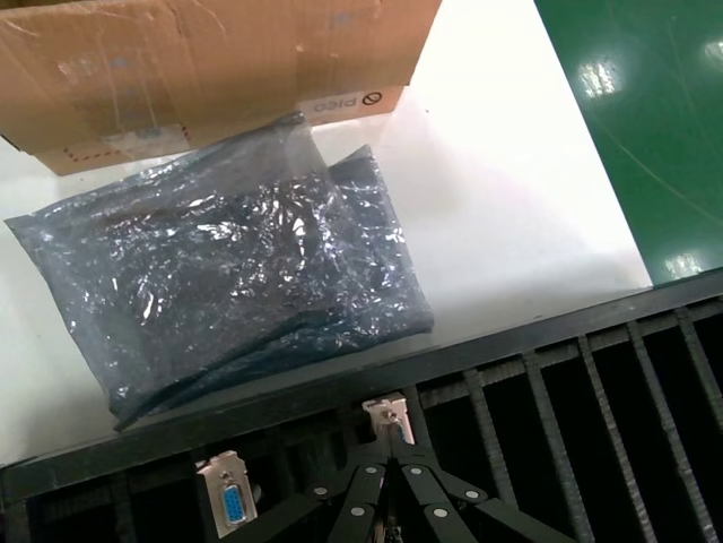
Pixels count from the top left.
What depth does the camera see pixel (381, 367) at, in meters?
0.235 meters
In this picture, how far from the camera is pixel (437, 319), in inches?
15.8 inches
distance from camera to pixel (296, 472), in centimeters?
24.0 centimeters
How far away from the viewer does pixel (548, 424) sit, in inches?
10.5 inches
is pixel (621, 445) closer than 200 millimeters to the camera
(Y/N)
N
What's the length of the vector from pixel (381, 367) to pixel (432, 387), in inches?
1.6 inches
